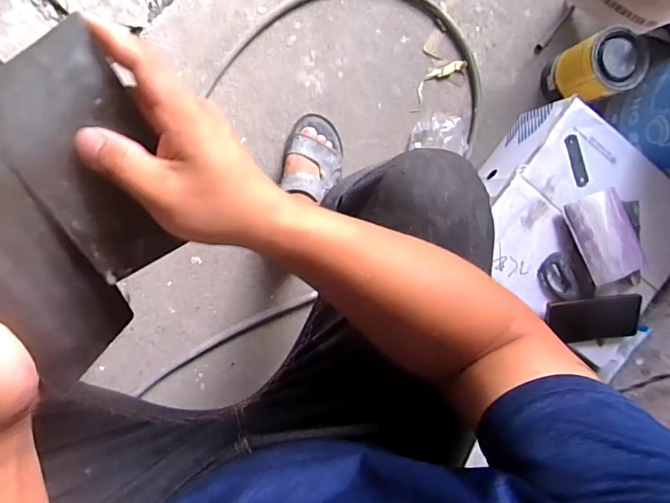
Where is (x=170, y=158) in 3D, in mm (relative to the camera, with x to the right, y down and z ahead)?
(-89, -50, 249)

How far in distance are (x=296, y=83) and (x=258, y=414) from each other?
60.4cm

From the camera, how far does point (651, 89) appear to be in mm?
828

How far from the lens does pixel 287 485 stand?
336 millimetres

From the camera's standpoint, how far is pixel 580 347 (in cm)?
78.0

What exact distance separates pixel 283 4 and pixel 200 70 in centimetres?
19.3

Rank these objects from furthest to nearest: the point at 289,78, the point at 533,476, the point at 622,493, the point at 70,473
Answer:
the point at 289,78, the point at 70,473, the point at 533,476, the point at 622,493

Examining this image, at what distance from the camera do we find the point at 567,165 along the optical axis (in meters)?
0.773

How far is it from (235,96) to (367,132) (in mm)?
253

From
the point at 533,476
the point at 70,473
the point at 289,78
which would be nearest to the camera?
the point at 533,476

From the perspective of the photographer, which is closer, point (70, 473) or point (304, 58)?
point (70, 473)

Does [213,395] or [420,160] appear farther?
[213,395]

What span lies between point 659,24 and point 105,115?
960 millimetres

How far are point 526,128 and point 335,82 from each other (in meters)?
0.369

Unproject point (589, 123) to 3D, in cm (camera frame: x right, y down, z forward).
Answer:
(42.8, -21.6, 77.3)

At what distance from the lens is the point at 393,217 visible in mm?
403

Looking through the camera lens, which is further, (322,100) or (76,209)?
(322,100)

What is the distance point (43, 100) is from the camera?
24.6 centimetres

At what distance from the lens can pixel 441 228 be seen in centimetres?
38.8

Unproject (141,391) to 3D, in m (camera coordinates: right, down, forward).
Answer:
(-0.344, 0.249, 0.822)

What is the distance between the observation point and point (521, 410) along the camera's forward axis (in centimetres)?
28.0

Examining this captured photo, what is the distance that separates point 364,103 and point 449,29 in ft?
0.746

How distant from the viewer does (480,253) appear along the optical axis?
0.412 metres
